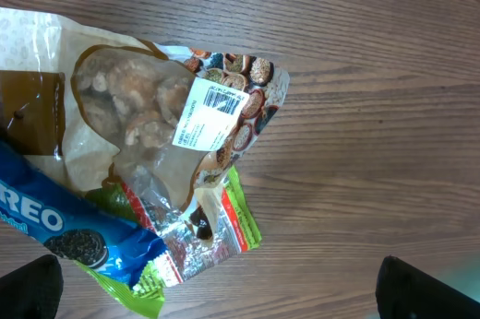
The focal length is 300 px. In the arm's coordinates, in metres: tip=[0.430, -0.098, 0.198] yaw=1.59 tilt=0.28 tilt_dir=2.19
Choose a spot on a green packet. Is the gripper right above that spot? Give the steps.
Green packet: pixel (178, 266)
Where the gripper would land: (174, 166)
Error right in the image: about 0.006 m
Error up in the image: about -0.114 m
Image right, in the arm's axes = (cos(yaw), sin(yaw)) = (cos(1.59), sin(1.59)) = (-0.019, 1.000)
Image up, in the arm's axes = (-sin(yaw), cos(yaw)) = (-1.000, -0.019)
Move = error right * image right + error up * image up = 0.006 * (-0.019, 1.000) + (-0.114) * (-1.000, -0.019) = (0.114, 0.008) m
Target = tip + move = (0.430, -0.098) + (0.114, 0.008) = (0.544, -0.090) m
Distance to move = sqrt(0.114^2 + 0.008^2) = 0.114 m
Lined up (within 0.02 m)? 0.114 >= 0.02, so no
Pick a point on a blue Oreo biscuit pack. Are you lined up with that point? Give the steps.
Blue Oreo biscuit pack: pixel (90, 236)
Where the gripper would land: (174, 166)
Error right in the image: about -0.063 m
Error up in the image: about -0.056 m
Image right, in the arm's axes = (cos(yaw), sin(yaw)) = (cos(1.59), sin(1.59)) = (-0.019, 1.000)
Image up, in the arm's axes = (-sin(yaw), cos(yaw)) = (-1.000, -0.019)
Move = error right * image right + error up * image up = -0.063 * (-0.019, 1.000) + (-0.056) * (-1.000, -0.019) = (0.057, -0.062) m
Target = tip + move = (0.430, -0.098) + (0.057, -0.062) = (0.487, -0.160) m
Distance to move = sqrt(0.057^2 + (-0.062)^2) = 0.084 m
Lined up (within 0.02 m)? 0.084 >= 0.02, so no
